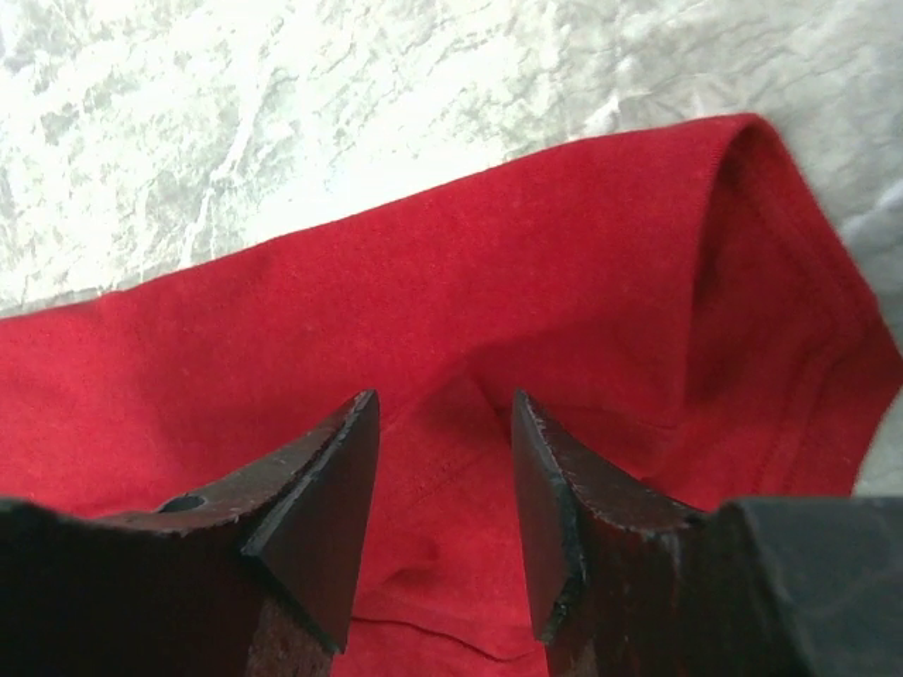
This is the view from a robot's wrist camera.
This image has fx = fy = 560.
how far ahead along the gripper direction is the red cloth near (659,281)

2.2 centimetres

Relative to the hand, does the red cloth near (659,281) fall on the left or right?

Right

